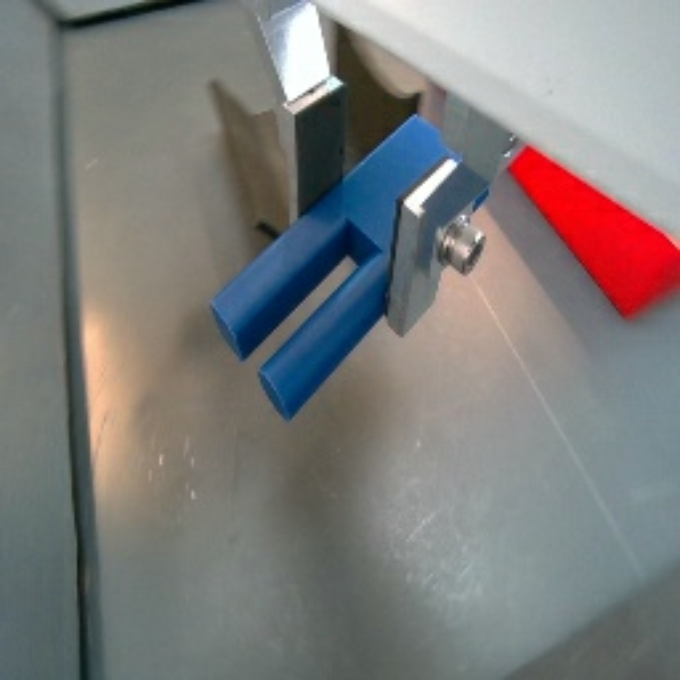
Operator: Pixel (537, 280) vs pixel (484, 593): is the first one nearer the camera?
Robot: No
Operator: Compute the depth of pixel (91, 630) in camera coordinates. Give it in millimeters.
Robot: 186 millimeters
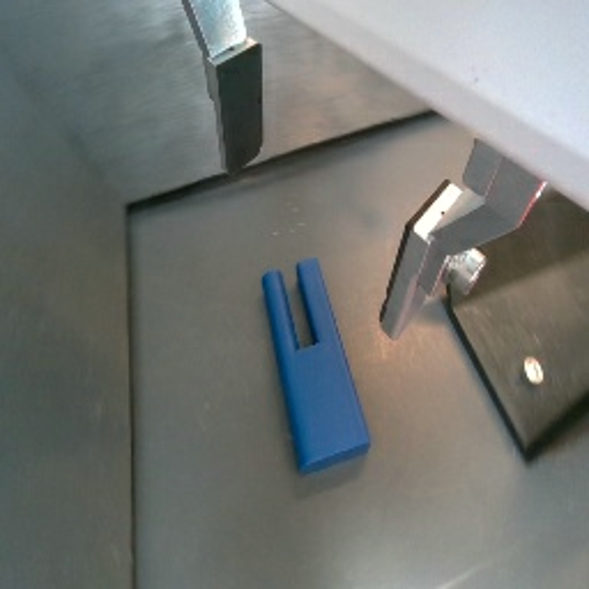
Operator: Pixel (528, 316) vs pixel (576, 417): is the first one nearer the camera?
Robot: No
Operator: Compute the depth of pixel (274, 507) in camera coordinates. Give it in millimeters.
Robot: 190 millimeters
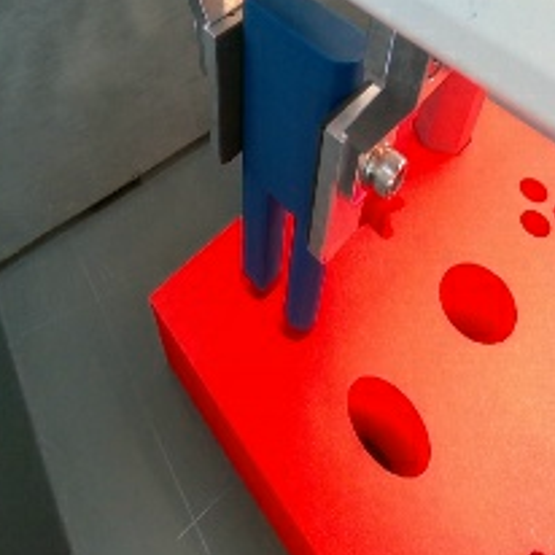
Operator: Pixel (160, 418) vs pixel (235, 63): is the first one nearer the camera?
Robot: No
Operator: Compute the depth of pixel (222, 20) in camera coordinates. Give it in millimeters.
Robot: 124 millimeters
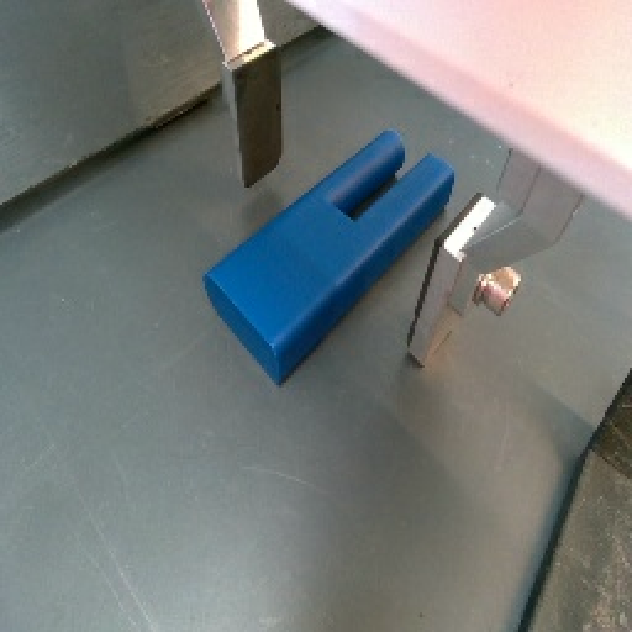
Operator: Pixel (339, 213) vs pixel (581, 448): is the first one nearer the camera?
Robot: No
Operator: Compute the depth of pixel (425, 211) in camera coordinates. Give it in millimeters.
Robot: 151 millimeters
